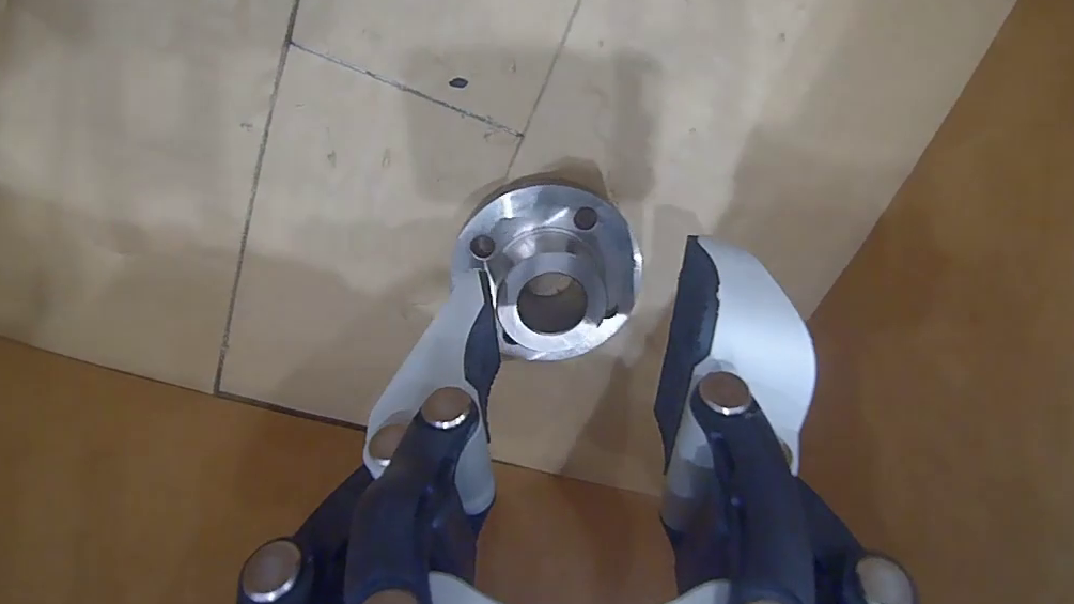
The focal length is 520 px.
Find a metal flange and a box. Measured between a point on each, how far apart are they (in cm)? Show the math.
Metal flange: at (551, 267), depth ≈ 14.5 cm
Box: at (141, 5), depth ≈ 11.6 cm
Gap in the image plane ≈ 11.4 cm
Depth gap = 14.5 - 11.6 = 2.9 cm
Total distance = sqrt(gap in the image plane^2 + depth gap^2) = sqrt(11.4^2 + 2.9^2) = 11.8 cm
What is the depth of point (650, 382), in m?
0.184
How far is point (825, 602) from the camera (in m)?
0.067
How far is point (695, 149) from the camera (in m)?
0.149
